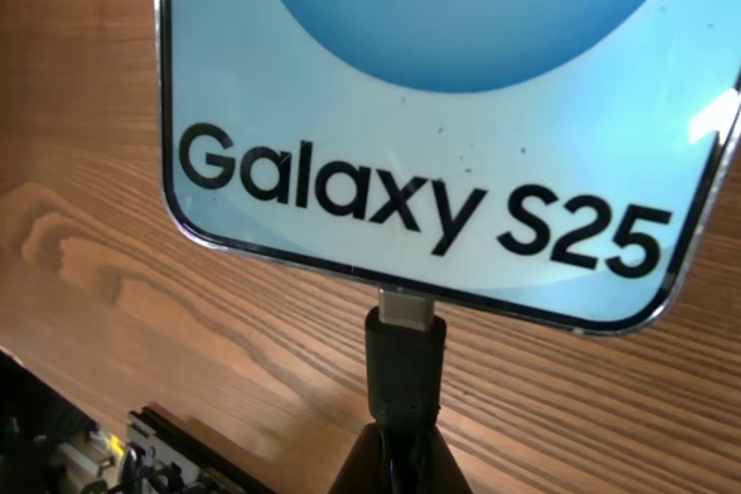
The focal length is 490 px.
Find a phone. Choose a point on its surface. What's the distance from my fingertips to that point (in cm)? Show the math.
Where the fingertips would meet: at (401, 446), depth ~ 9.5 cm
Phone: at (461, 151), depth ~ 5.9 cm
Forward = object depth - fingertip depth = 5.9 - 9.5 = -3.6 cm
Right of the fingertips ~ 0.7 cm
Down from the fingertips ~ -4.9 cm
Distance = sqrt(forward**2 + right**2 + down**2) = sqrt((-3.6)**2 + 0.7**2 + (-4.9)**2) = 6.1 cm
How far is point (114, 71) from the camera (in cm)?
47.9
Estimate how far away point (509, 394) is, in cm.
28.8
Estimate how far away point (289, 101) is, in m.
0.061
